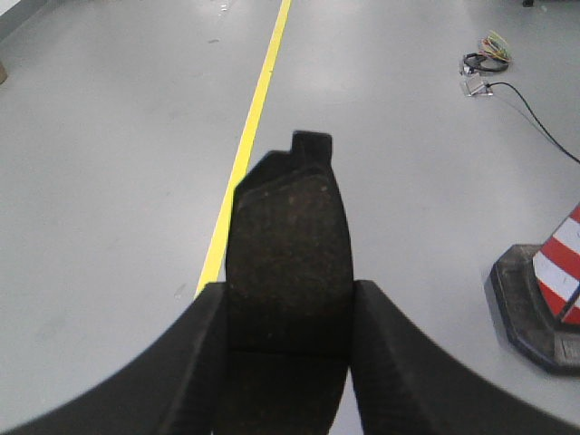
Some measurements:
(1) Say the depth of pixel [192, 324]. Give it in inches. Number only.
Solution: 4.0
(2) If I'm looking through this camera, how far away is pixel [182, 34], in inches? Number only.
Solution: 102.1
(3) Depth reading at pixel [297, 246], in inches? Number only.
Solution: 4.7
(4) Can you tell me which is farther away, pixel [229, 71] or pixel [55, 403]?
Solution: pixel [229, 71]
